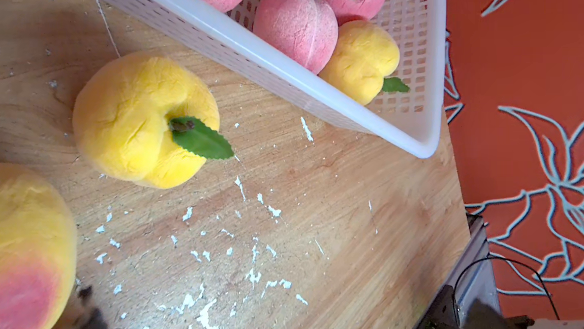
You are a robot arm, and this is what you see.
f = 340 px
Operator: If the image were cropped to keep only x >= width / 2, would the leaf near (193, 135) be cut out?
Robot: Yes
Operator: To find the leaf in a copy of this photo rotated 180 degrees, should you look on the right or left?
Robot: Right
